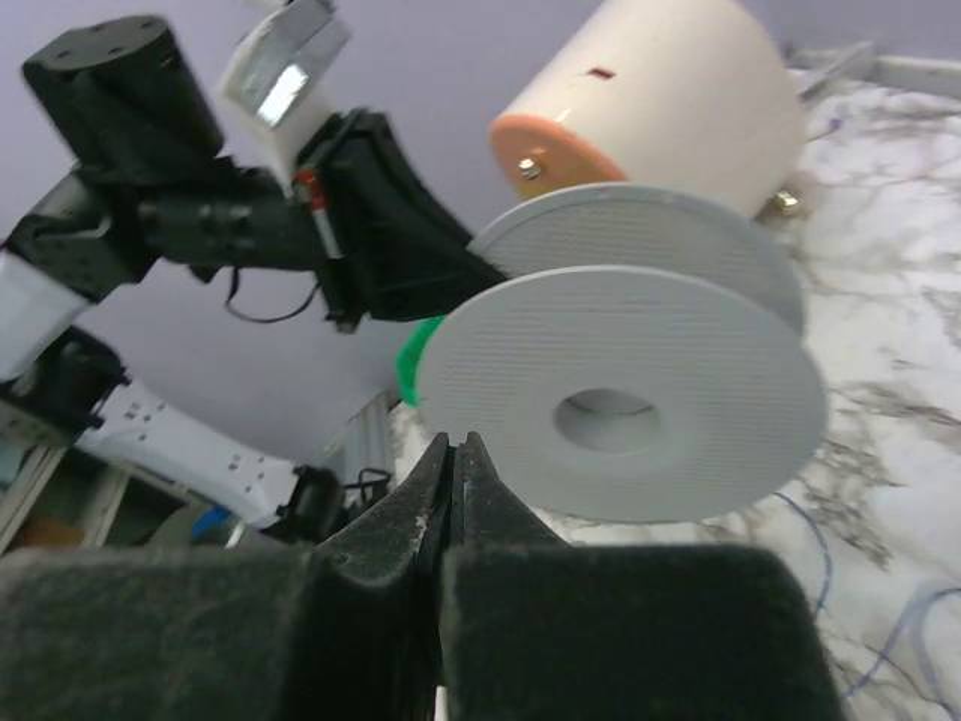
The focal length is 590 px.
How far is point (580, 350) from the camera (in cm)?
25.7
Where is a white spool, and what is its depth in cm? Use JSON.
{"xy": [723, 379], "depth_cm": 25.3}
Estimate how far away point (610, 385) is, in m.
0.27
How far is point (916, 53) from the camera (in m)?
0.60
